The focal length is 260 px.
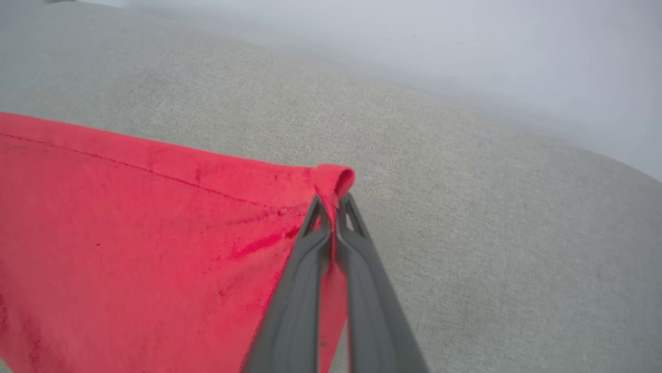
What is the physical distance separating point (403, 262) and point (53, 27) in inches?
25.08

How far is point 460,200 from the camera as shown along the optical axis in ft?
0.839

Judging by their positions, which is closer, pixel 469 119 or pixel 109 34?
pixel 469 119

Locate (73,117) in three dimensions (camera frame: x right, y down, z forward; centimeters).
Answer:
(-31.1, -8.0, 29.3)

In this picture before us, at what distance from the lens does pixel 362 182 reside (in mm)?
260

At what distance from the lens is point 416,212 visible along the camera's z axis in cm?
24.8

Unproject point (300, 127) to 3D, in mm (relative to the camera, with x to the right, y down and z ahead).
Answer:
(-34, -64, 289)

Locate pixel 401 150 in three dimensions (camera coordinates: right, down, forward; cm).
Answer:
(7.9, -3.6, 28.0)

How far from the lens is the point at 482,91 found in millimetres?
453

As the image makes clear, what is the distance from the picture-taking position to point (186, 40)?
14.38 inches

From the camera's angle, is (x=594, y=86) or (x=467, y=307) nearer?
(x=467, y=307)

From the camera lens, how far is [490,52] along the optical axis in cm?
39.1

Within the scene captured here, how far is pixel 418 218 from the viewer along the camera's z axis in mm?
245

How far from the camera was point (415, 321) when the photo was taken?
209 millimetres

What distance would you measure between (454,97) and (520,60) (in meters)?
0.119

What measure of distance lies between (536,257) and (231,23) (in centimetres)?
66.0

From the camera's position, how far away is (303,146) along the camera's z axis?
277 mm

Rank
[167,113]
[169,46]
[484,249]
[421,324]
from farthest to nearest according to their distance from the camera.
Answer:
[169,46] → [167,113] → [484,249] → [421,324]

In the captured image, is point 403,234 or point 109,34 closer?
point 403,234

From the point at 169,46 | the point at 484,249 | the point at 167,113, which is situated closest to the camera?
the point at 484,249

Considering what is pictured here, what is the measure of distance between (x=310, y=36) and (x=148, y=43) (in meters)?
0.277

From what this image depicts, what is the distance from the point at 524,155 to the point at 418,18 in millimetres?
263

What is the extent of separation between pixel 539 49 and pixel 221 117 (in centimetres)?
45.7
